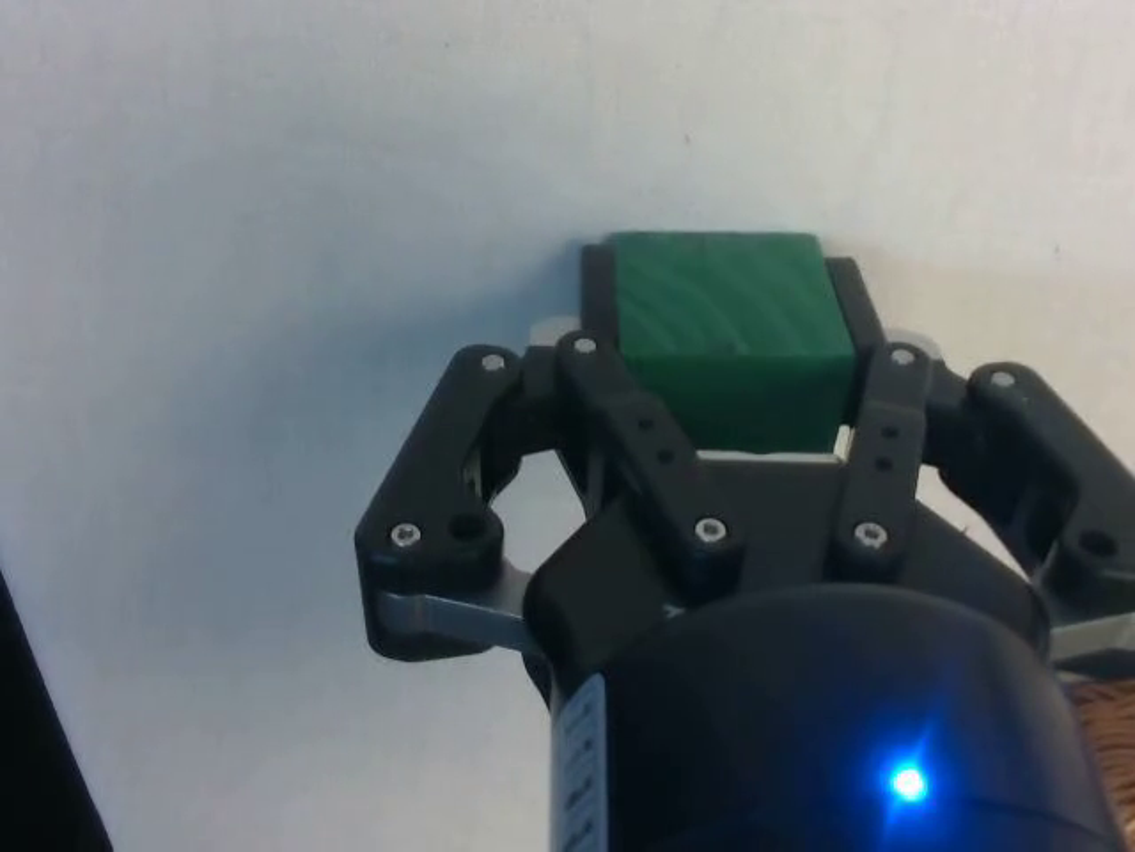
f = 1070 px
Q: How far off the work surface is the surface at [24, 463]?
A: approximately 0.0 cm
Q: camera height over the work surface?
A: approximately 22.4 cm
